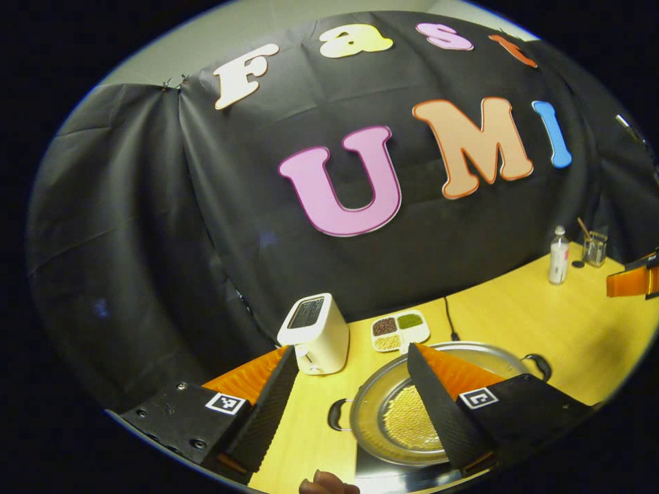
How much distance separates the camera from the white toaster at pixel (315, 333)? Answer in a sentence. The white toaster at pixel (315, 333) sits about 0.44 m away.
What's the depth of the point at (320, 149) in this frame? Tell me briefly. Close to 0.51 m.
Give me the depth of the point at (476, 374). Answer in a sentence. Its depth is about 0.08 m.
